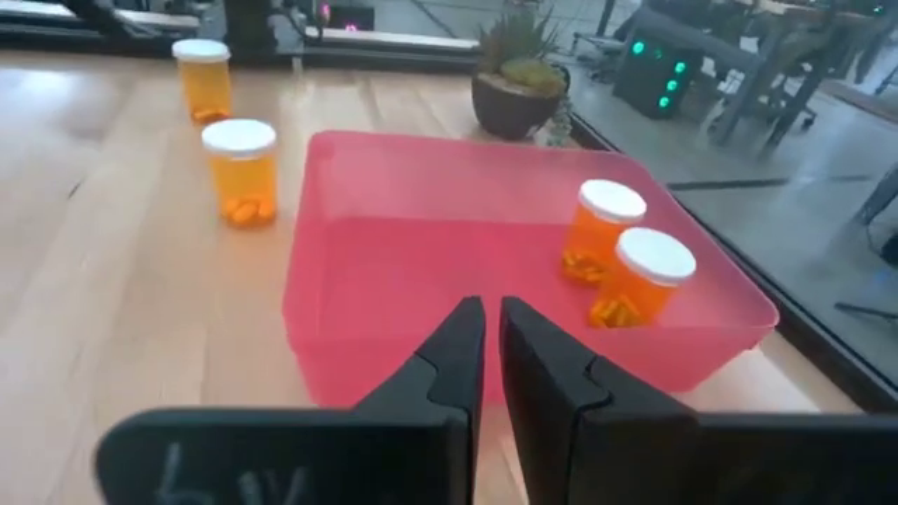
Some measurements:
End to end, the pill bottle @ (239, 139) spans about 0.07 m.
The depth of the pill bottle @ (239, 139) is 0.29 m.
